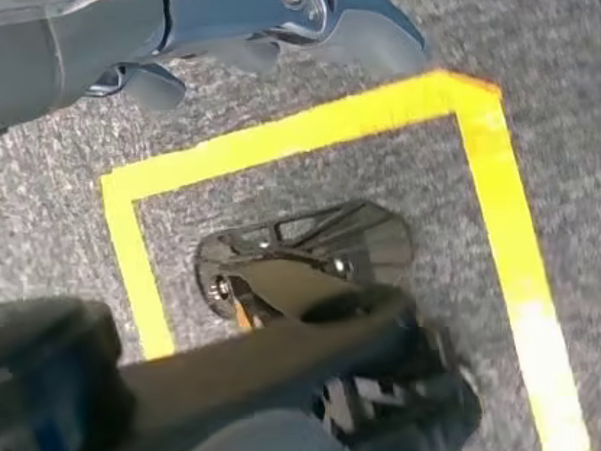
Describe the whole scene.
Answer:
The view looks down at a speckled grey carpet with a yellow tape outline on it. Dark, blurry mechanical parts reach in from the bottom left, with a dark piece that has see-through sections near the middle. Along the top edge is a shiny blue-grey part that looks like a robot hand or arm.
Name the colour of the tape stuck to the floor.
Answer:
The tape is yellow.
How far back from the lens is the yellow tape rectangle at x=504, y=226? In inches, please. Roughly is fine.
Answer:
20 inches
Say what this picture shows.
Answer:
A dark mechanical gripper is over a grey carpeted floor, inside an area marked out with yellow tape, with blue-grey robot parts at the top.
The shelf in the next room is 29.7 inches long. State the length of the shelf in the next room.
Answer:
The shelf in the next room is 29.7 inches long.
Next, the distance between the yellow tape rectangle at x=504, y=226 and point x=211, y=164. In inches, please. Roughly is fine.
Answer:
10 inches
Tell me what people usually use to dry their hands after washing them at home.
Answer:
People usually use a towel.
